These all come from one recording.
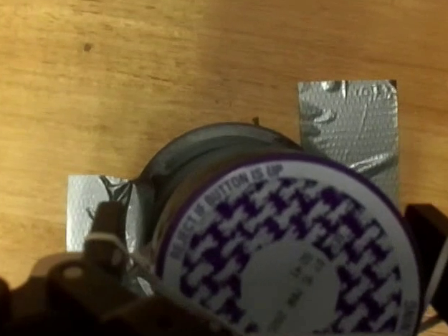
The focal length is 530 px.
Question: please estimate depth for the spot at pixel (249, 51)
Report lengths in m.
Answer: 0.265 metres

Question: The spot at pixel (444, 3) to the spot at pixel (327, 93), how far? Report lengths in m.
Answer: 0.072 metres

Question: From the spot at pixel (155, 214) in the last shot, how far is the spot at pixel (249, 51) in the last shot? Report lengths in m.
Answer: 0.094 metres

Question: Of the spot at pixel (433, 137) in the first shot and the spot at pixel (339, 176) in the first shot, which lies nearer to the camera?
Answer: the spot at pixel (339, 176) in the first shot

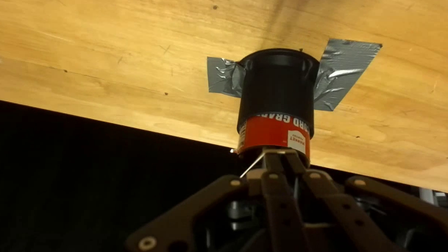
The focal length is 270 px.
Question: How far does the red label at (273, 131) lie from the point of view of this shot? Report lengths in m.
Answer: 0.245 metres

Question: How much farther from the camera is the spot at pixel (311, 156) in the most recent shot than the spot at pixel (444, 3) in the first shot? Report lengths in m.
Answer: 0.253 metres

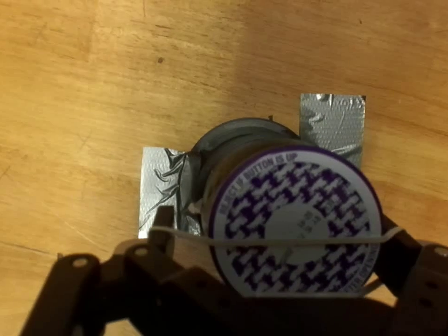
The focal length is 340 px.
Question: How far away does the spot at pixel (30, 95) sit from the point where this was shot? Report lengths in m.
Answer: 0.250 metres

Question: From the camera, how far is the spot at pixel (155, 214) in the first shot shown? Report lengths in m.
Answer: 0.256 metres

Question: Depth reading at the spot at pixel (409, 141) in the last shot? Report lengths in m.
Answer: 0.269 metres

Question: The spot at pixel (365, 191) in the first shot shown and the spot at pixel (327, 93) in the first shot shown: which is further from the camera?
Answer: the spot at pixel (327, 93) in the first shot shown

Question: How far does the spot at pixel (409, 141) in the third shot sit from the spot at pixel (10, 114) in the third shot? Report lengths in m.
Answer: 0.304 metres

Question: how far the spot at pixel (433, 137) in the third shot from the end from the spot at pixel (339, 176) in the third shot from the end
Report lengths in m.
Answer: 0.154 metres

